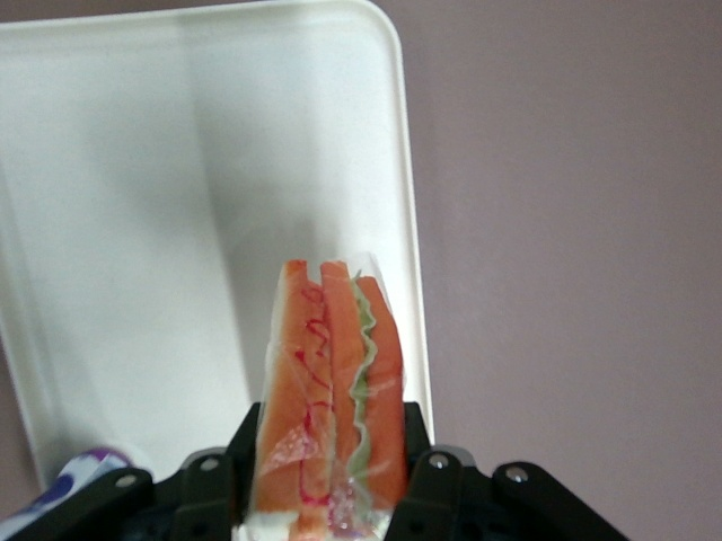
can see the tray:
Yes
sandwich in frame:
Yes
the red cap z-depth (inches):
Red cap not visible
